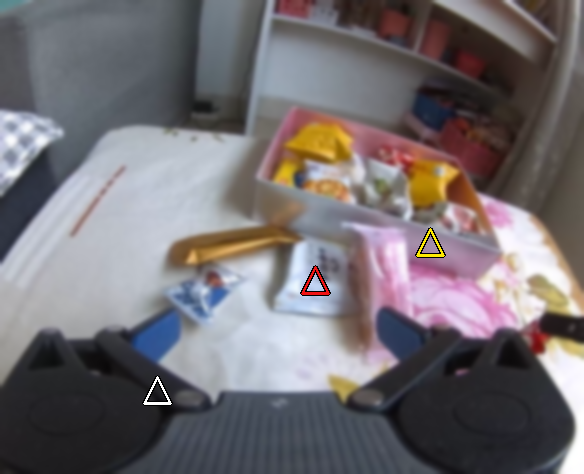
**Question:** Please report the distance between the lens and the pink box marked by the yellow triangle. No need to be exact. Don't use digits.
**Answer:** Twenty-five centimetres

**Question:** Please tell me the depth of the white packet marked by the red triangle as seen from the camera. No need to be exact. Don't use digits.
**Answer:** Twenty-two centimetres

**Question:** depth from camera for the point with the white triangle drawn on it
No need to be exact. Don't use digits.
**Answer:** Six centimetres

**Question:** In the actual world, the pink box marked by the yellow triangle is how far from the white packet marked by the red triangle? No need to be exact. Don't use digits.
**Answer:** Eleven centimetres

